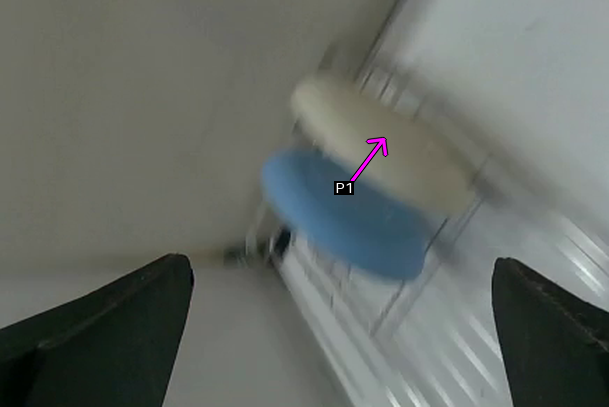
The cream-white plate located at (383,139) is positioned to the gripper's right.
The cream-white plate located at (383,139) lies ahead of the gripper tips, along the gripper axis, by 29 centimetres.
